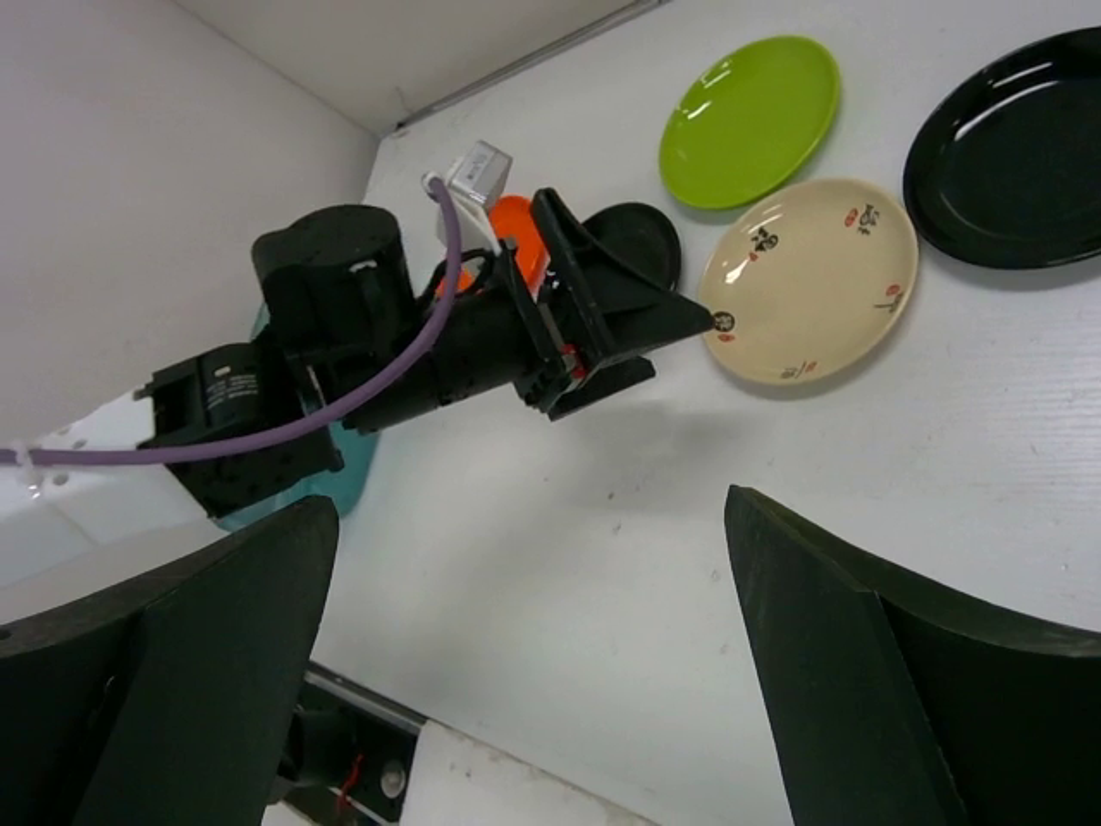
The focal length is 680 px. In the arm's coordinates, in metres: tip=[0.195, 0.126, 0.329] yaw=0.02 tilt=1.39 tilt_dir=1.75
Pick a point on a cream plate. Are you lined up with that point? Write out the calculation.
Cream plate: at (809, 279)
Spot straight below the gripper: (917, 644)
Gap right in the picture ~ -0.012 m
Gap up in the picture ~ 0.240 m
Picture right, in the arm's axes = (cos(yaw), sin(yaw)) = (cos(0.02), sin(0.02)) = (1.000, 0.020)
Picture up, in the arm's axes = (-sin(yaw), cos(yaw)) = (-0.020, 1.000)
Move = gap right * picture right + gap up * picture up = -0.012 * (1.000, 0.020) + 0.240 * (-0.020, 1.000) = (-0.017, 0.240) m
New position = tip + move = (0.195, 0.126) + (-0.017, 0.240) = (0.178, 0.366) m
Distance to move = sqrt((-0.017)**2 + 0.240**2) = 0.241 m
Lined up (within 0.02 m)? 0.241 >= 0.02, so no
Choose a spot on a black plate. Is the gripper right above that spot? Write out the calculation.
Black plate: at (1003, 164)
Spot straight below the gripper: (917, 644)
Gap right in the picture ~ 0.112 m
Gap up in the picture ~ 0.261 m
Picture right, in the arm's axes = (cos(yaw), sin(yaw)) = (cos(0.02), sin(0.02)) = (1.000, 0.020)
Picture up, in the arm's axes = (-sin(yaw), cos(yaw)) = (-0.020, 1.000)
Move = gap right * picture right + gap up * picture up = 0.112 * (1.000, 0.020) + 0.261 * (-0.020, 1.000) = (0.107, 0.263) m
New position = tip + move = (0.195, 0.126) + (0.107, 0.263) = (0.302, 0.389) m
Distance to move = sqrt(0.107**2 + 0.263**2) = 0.284 m
Lined up (within 0.02 m)? 0.284 >= 0.02, so no
